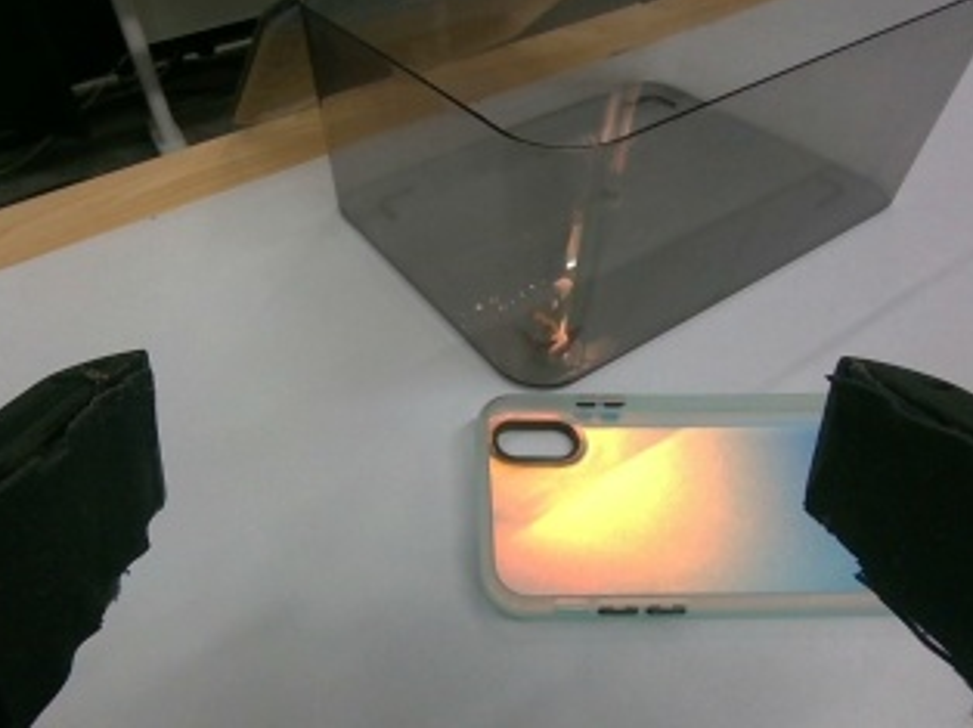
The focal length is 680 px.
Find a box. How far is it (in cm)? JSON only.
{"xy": [611, 144], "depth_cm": 17.6}
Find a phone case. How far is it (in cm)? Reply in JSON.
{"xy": [646, 518], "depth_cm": 20.8}
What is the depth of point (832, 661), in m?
0.177
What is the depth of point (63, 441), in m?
0.069
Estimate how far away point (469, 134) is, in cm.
19.7
